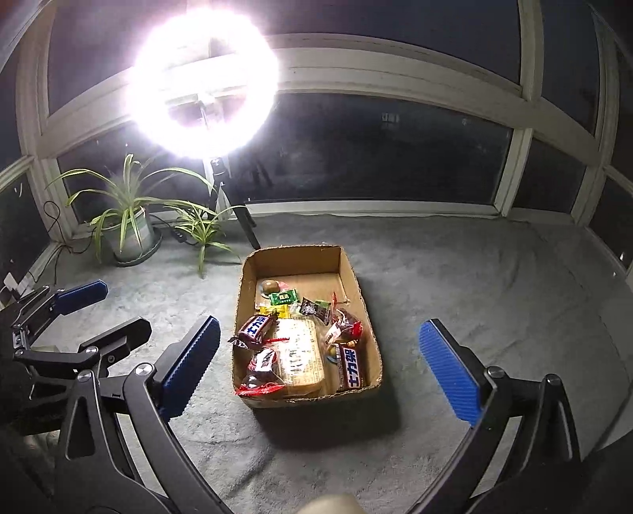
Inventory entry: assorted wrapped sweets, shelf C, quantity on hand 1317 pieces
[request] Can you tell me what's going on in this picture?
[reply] An open cardboard box of wrapped sweets and snacks sits on a grey cloth between black gripper arms with blue pads, with plants and a bright light near dark windows behind it.
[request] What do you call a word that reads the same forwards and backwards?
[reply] A word that reads the same in both directions is called a palindrome.
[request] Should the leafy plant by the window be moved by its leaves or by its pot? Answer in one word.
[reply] Pot
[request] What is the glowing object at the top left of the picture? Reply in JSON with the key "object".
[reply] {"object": "ring light"}
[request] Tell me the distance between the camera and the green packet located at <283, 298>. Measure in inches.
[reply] It's about 15.6 inches away.
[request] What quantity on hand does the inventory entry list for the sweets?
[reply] 1317 pieces
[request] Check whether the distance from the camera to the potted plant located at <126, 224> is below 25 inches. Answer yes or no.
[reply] yes
